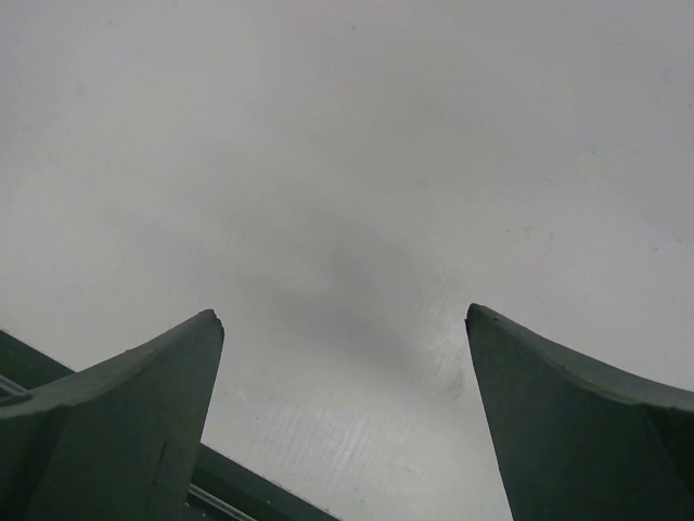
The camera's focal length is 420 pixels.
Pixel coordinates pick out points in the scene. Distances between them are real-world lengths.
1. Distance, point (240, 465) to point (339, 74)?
Point (240, 465) and point (339, 74) sit about 28.0 cm from each other.
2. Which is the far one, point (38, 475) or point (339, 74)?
Of point (38, 475) and point (339, 74), the one sitting further away is point (339, 74).
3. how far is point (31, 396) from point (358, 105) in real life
The distance from point (358, 105) to point (31, 396) is 26.4 cm.
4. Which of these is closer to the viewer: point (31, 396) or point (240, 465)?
Depth-wise, of point (31, 396) and point (240, 465), the nearer is point (31, 396).
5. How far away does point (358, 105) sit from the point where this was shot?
From the lens, point (358, 105) is about 29.5 cm away.
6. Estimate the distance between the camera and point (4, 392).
The z-distance from the camera to point (4, 392) is 29.6 cm.
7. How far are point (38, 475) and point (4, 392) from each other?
The direct distance between point (38, 475) and point (4, 392) works out to 31.1 cm.
